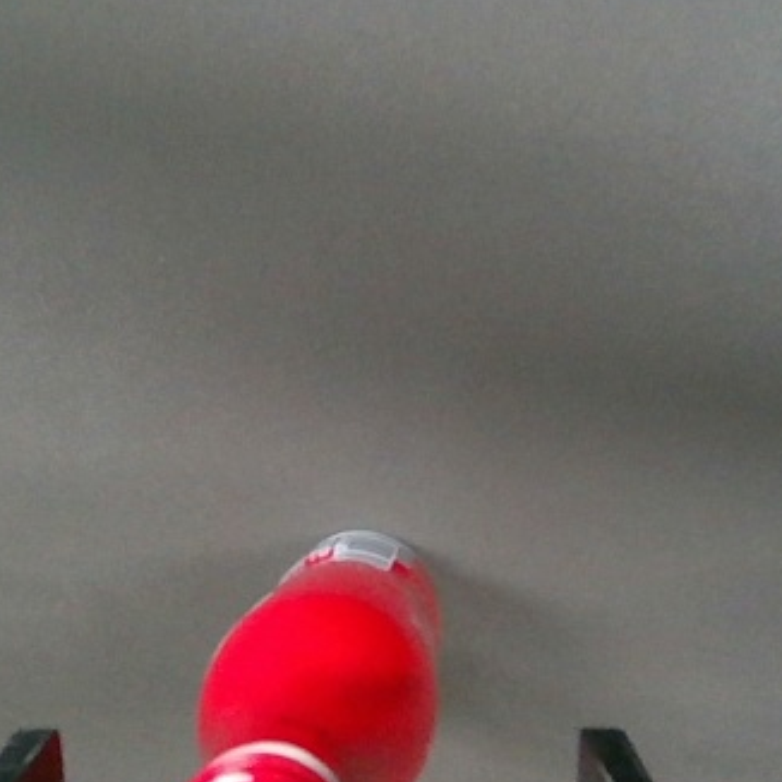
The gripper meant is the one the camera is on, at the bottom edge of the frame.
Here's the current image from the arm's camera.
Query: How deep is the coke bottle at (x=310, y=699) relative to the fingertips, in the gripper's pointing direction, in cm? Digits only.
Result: 0.7
